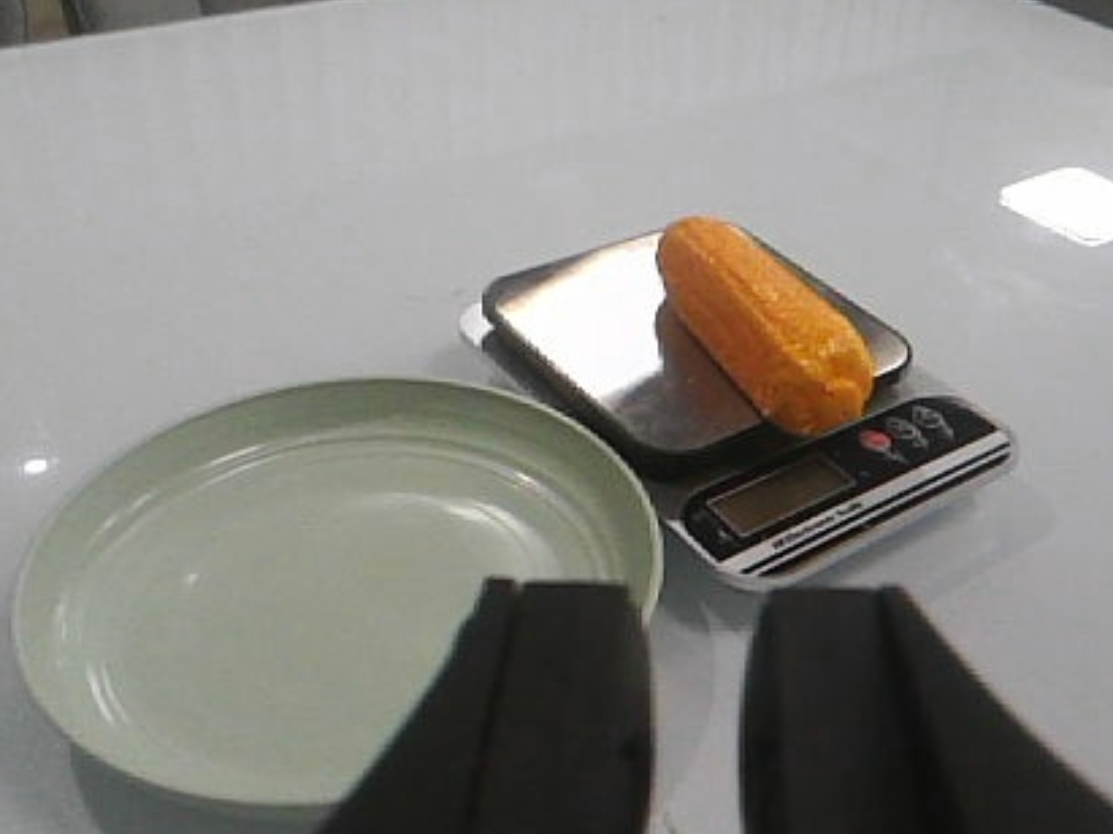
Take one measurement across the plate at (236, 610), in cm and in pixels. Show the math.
True size: about 19.5 cm
Edge pixels: (59, 728), (575, 425)
Apparent size = sqrt((575 - 59)^2 + (728 - 425)^2) = 598 px
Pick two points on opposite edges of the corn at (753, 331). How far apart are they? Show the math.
True size: about 4.5 cm
Edge pixels: (721, 364), (803, 282)
Apparent size = sqrt((803 - 721)^2 + (364 - 282)^2) = 116 px
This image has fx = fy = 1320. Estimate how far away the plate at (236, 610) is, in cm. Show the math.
Distance = focal length * true size / apparent size = 1320 * 19.5 / 598 = 43.0 cm
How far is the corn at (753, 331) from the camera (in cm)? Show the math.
Distance = focal length * true size / apparent size = 1320 * 4.5 / 116 = 51.2 cm
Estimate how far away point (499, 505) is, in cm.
48.7
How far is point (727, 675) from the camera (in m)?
0.436
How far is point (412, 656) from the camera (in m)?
0.423
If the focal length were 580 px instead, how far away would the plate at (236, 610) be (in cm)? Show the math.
Distance = focal length * true size / apparent size = 580 * 19.5 / 598 = 18.9 cm
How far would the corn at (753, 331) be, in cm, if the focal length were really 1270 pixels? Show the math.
Distance = focal length * true size / apparent size = 1270 * 4.5 / 116 = 49.3 cm
